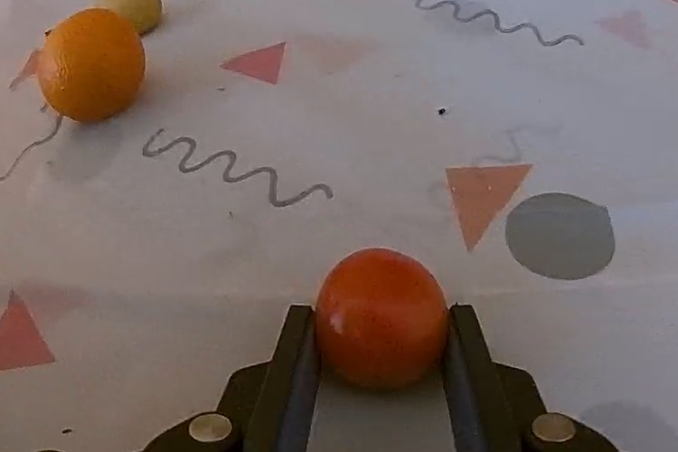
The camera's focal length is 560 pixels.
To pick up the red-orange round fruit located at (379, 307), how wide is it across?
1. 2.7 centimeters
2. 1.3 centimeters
1.
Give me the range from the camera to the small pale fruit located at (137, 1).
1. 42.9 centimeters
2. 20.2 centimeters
2.
